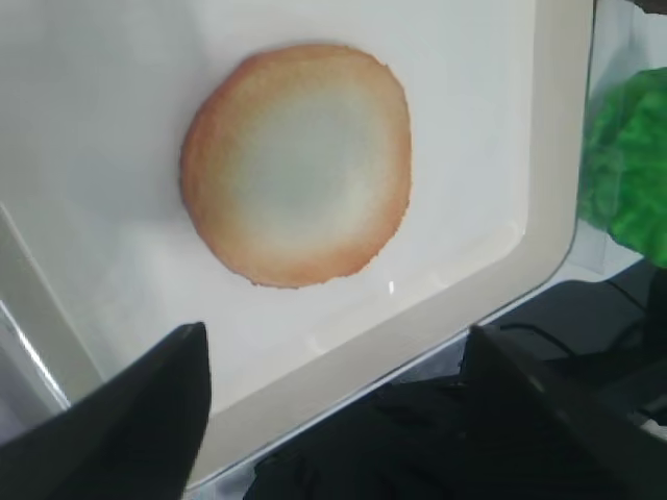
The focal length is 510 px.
- For the log: distance between the surface at column 221, row 36 and the surface at column 163, row 75 (centimeters)? Tell me briefly.
- Around 2.3 cm.
- How far away from the viewer does the surface at column 163, row 75 sit (centimeters)? Answer in a sentence.
- That's 16.7 cm.
- Next, the distance between the surface at column 92, row 234 and the surface at column 509, row 401. [centimeters] Tell me briefly.
- 14.5 cm or so.
- Estimate the true distance between the surface at column 525, row 131 and the surface at column 447, row 251. [centimeters] Tell me briefly.
- Best guess: 7.3 cm.
- Need the closer of the surface at column 447, row 251 and the surface at column 509, row 401 to the camera. Answer in a sentence.
- The closer one is the surface at column 509, row 401.
- Less than 30 cm from the camera: is that where the surface at column 92, row 234 is? Reply YES or NO.
- YES
